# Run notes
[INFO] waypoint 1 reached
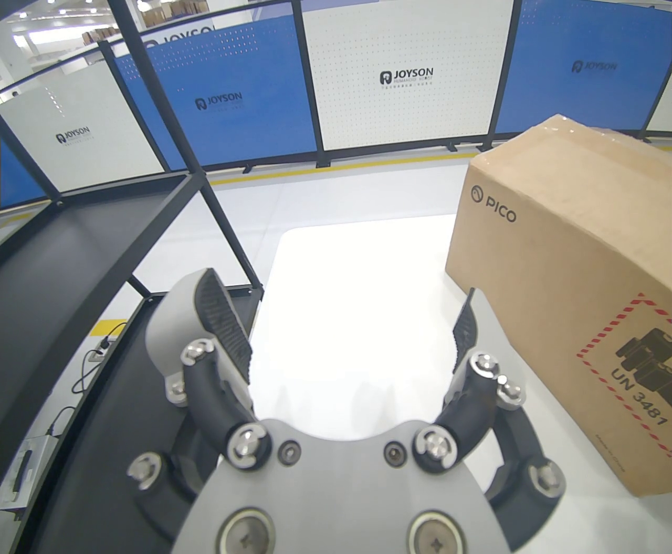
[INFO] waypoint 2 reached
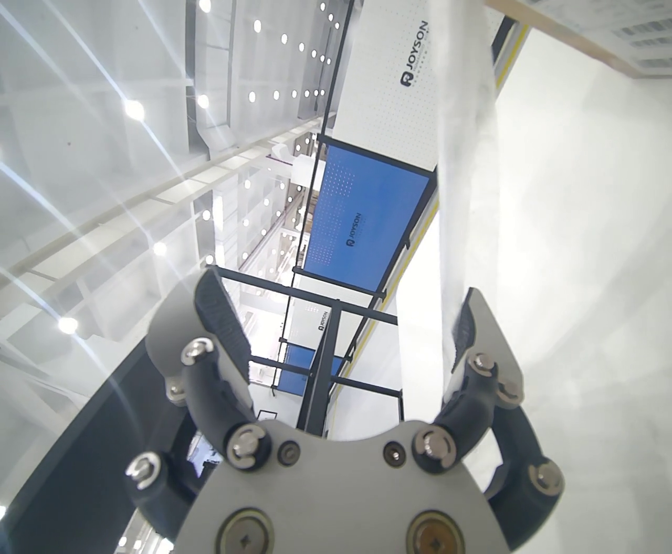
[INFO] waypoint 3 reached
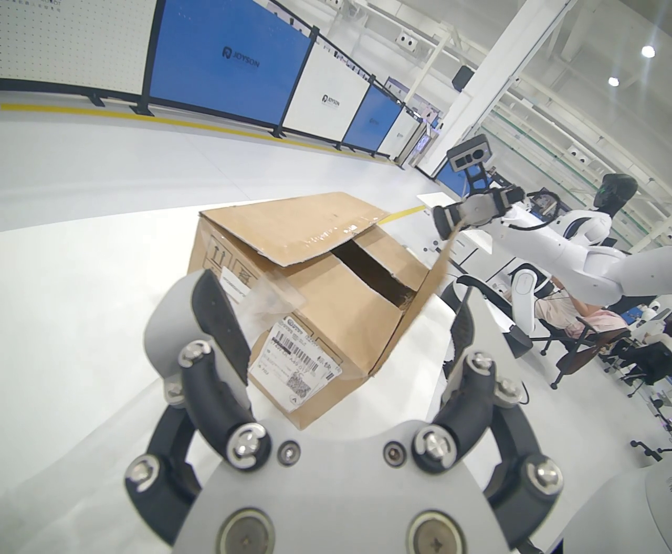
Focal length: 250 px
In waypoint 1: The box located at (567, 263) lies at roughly 19 cm from the camera.
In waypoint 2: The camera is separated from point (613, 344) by 12 cm.
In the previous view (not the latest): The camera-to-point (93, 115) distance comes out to 285 cm.
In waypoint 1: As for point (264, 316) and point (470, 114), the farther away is point (470, 114).
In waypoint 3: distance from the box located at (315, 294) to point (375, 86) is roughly 425 cm
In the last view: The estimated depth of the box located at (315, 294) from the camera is 26 cm.
